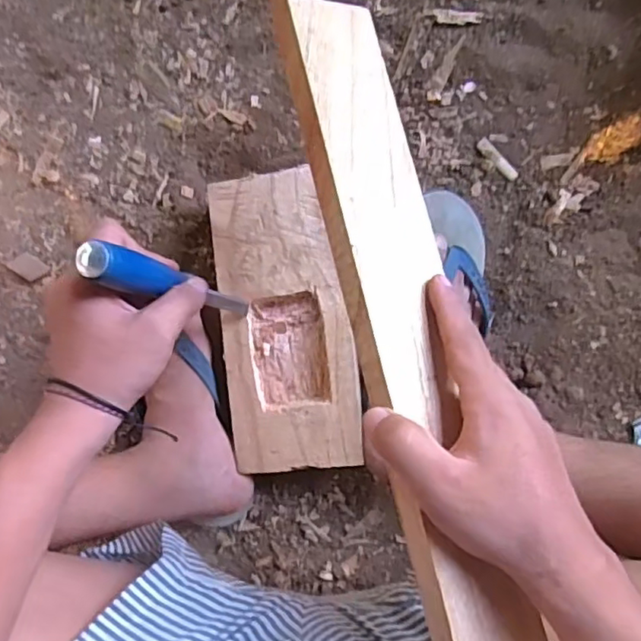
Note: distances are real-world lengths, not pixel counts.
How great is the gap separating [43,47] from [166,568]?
1.700 feet

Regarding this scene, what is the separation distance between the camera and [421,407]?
1.033 feet

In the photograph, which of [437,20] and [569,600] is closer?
[569,600]

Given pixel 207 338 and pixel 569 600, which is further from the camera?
pixel 207 338

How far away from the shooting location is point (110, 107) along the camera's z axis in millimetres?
608

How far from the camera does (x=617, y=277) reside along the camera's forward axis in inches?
23.40

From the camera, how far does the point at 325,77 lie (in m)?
0.354

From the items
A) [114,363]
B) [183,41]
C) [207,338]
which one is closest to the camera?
[114,363]

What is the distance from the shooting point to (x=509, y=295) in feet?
1.977

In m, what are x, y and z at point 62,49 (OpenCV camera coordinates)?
(-0.255, -0.265, 0.605)

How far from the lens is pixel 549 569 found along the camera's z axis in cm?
26.8

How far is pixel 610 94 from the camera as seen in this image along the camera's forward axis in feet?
1.987

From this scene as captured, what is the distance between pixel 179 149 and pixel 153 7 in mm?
139

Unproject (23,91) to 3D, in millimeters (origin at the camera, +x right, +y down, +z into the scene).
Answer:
(-295, -225, 602)

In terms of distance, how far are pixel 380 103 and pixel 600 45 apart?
348 mm

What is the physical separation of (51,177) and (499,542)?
539mm

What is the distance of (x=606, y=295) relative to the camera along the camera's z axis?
0.591 metres

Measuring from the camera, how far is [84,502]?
17.36 inches

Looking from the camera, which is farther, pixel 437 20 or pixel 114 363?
pixel 437 20

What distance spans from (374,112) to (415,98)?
0.263 m

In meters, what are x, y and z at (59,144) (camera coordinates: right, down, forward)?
(-0.260, -0.174, 0.603)

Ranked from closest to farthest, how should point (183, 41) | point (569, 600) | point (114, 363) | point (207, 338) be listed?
point (569, 600) < point (114, 363) < point (207, 338) < point (183, 41)

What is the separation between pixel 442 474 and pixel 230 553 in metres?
0.371
